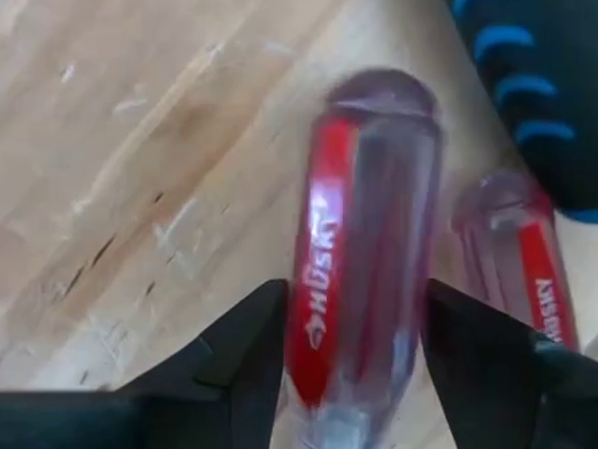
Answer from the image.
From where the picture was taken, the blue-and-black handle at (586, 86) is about 2.9 in away.
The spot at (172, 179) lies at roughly 3.6 in from the camera.
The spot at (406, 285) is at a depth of 3.3 in.
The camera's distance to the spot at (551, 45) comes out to 2.9 in.
